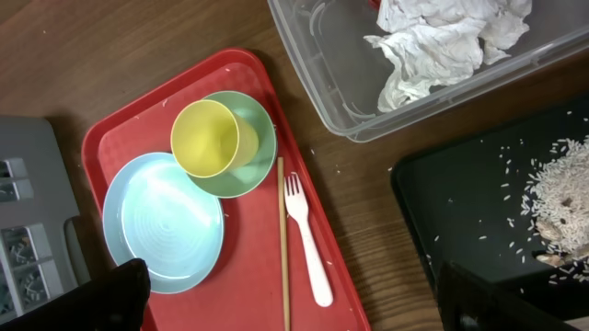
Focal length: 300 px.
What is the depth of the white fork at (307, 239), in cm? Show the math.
Physical size ≈ 15.8 cm
Edges: (288, 176), (327, 306)
Apparent size = sqrt((327 - 288)^2 + (306 - 176)^2) = 136 px
Depth = focal length * physical size / apparent size = 300 * 15.8 / 136 = 34.9 cm
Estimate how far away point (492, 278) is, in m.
0.311
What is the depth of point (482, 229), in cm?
31.3
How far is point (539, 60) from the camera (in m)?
0.292
